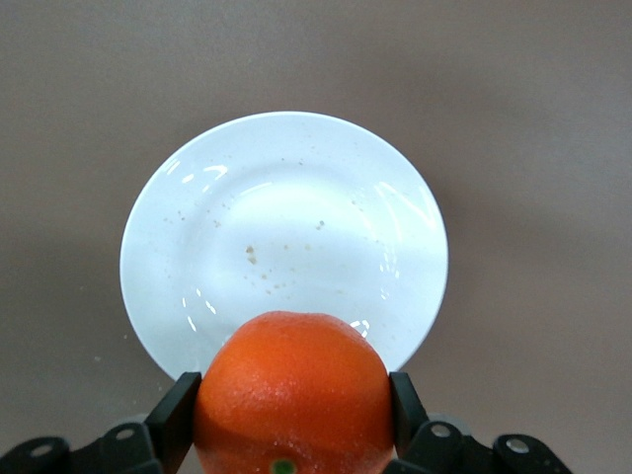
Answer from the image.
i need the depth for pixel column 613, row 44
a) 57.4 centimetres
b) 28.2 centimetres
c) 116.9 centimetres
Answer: b
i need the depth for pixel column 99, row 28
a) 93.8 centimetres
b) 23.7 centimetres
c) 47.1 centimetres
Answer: b
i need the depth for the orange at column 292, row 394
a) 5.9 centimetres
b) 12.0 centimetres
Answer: b
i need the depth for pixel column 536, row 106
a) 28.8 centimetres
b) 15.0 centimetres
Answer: a
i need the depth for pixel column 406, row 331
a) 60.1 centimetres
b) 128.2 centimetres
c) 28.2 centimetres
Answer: c
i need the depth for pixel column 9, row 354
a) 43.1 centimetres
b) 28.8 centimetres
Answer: b
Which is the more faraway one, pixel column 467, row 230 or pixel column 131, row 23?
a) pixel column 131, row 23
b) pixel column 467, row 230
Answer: b
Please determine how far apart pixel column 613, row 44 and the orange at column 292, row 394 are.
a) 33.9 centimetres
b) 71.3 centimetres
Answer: a
